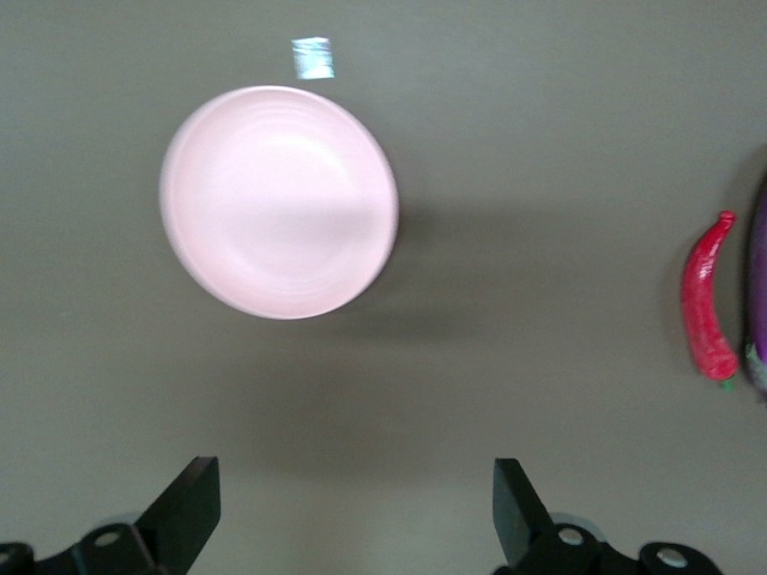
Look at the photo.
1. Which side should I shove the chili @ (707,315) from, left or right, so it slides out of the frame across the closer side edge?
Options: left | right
left
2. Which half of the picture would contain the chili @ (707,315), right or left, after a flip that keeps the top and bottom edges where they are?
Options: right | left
left
